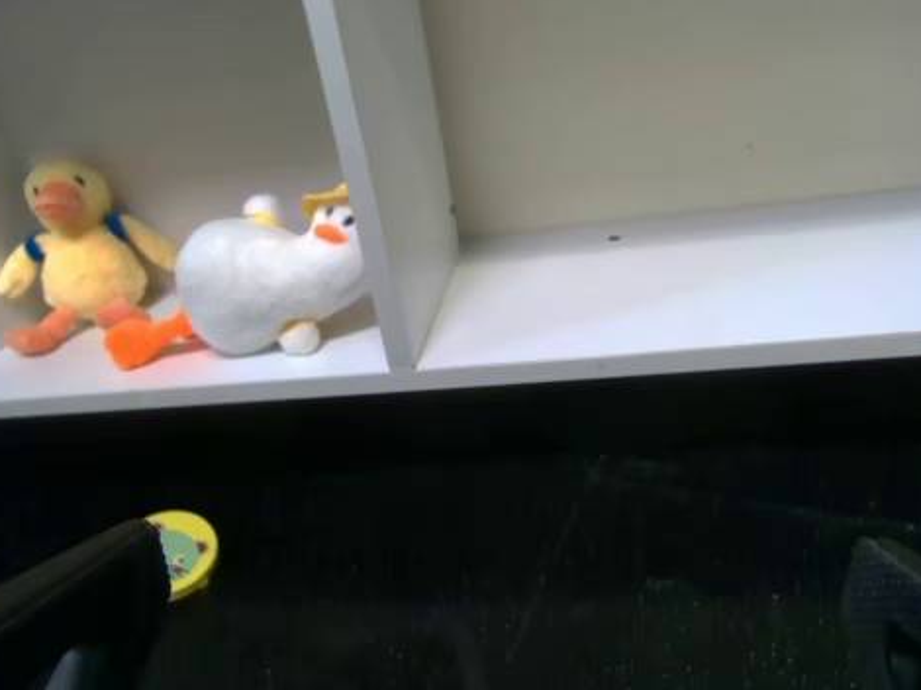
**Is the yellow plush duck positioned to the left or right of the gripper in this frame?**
left

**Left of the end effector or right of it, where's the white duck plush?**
left

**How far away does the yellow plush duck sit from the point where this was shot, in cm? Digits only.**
43

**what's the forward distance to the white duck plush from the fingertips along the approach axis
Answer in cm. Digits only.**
24

